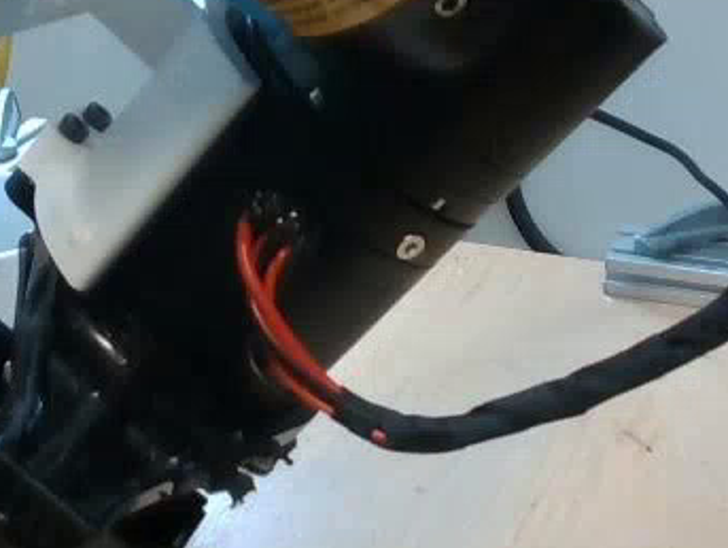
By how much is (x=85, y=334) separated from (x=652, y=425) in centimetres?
35.6

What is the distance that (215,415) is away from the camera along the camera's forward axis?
0.233 meters

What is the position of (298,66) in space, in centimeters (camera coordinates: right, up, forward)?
(-1.0, 3.3, 20.8)

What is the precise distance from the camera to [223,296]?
22.4 cm

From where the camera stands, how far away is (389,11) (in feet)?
0.613

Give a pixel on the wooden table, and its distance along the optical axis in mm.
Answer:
(561,532), 474 mm

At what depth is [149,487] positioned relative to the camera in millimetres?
234

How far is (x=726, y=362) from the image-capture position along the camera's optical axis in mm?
578

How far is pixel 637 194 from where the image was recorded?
1.403 metres

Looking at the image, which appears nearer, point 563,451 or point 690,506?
point 690,506

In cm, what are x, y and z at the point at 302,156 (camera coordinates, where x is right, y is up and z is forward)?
(-1.0, 1.9, 21.4)

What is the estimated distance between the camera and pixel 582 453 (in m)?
0.517

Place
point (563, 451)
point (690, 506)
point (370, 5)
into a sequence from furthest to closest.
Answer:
1. point (563, 451)
2. point (690, 506)
3. point (370, 5)

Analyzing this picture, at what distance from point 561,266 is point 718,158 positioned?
67.2 cm

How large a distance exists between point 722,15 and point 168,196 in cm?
108.2

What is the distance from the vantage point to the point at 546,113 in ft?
0.699

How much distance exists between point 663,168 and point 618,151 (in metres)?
0.050

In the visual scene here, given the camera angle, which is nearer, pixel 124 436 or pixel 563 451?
pixel 124 436
